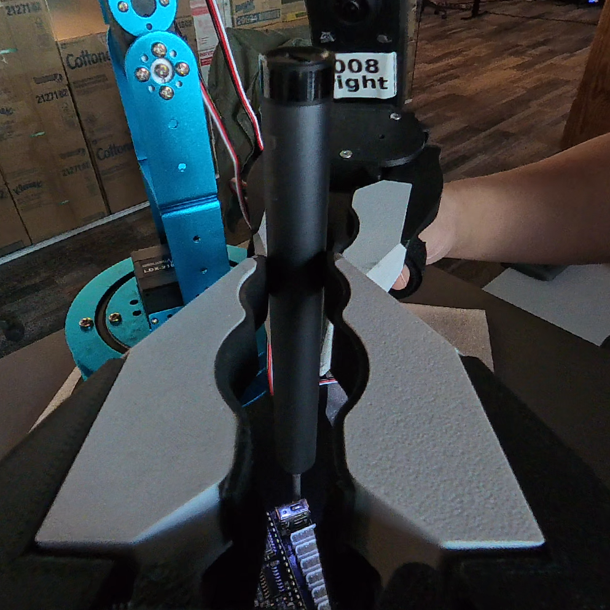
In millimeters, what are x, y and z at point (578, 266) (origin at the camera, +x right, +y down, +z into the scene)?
(550, -78, 1008)

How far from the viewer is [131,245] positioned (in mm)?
2460

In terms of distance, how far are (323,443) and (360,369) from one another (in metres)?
0.200

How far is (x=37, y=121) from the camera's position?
219.5 centimetres

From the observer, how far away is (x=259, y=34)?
158.2cm

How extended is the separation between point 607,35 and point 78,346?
3398mm

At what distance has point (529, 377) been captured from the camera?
33.1cm

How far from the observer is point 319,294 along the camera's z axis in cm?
14.1

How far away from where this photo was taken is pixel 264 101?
0.373 feet

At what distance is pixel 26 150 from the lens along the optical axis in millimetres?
2211

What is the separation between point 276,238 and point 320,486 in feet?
0.570

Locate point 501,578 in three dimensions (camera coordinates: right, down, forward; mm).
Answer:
(24, 33, 60)

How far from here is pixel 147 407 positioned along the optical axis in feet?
0.276

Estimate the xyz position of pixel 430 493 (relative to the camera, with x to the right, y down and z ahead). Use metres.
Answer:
(0.018, 0.027, 0.070)

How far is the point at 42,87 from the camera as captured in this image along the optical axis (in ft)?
7.046
